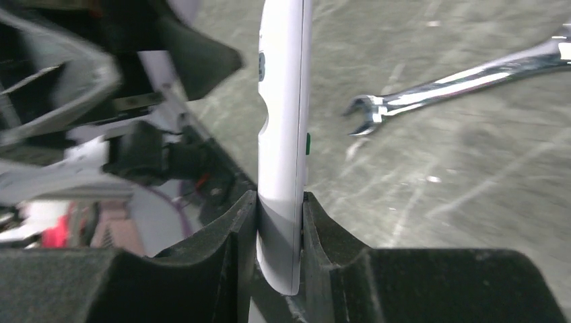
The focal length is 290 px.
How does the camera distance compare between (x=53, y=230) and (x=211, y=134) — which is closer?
(x=211, y=134)

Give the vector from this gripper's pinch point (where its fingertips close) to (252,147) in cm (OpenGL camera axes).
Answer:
(-5.1, 3.7, -28.3)

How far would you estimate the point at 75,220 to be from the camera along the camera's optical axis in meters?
1.150

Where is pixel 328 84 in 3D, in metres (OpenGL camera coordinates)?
(0.044, 0.089, -0.345)

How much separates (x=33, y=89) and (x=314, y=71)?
27.4 cm

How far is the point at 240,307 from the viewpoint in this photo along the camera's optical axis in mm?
90

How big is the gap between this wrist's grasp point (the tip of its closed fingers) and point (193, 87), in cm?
14.7

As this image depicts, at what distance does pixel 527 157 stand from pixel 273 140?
197mm

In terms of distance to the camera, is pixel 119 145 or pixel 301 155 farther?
pixel 119 145

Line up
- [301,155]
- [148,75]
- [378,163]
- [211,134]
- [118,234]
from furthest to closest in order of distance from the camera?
[118,234], [211,134], [378,163], [148,75], [301,155]

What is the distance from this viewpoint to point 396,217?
270 mm

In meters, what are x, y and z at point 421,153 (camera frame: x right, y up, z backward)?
(0.117, 0.006, -0.260)

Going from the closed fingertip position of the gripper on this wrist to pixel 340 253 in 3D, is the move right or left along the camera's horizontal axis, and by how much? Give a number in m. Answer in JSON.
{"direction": "right", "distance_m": 0.018}

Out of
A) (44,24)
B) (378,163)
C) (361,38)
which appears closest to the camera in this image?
(44,24)

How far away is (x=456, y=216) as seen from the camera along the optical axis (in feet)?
0.773

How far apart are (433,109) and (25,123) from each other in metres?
0.293

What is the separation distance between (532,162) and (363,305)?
0.236m

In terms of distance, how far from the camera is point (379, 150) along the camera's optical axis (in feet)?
0.950

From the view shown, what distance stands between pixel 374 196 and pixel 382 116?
79mm

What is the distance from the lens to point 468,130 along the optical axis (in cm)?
23.6

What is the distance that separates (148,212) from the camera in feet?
2.208

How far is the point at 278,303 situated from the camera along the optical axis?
1.158 feet

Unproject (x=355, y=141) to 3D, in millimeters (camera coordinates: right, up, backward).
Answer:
(68, 20, -310)

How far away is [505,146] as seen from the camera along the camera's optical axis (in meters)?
0.218

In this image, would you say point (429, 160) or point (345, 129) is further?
point (345, 129)

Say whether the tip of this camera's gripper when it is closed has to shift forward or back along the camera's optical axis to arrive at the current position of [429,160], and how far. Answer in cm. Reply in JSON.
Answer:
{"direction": "forward", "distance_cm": 10.6}

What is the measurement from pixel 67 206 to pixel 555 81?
1.566 m
